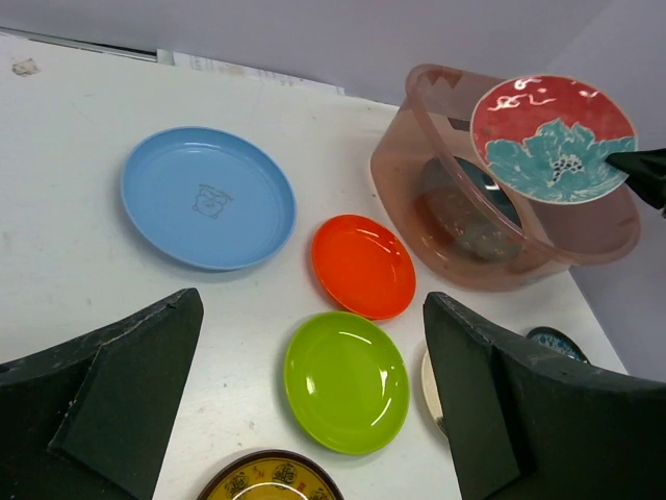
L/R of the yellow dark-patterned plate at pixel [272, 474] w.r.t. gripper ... left
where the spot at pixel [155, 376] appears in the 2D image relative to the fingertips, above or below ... below
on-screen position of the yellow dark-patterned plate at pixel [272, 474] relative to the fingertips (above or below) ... below
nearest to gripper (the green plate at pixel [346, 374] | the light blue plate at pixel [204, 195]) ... green plate
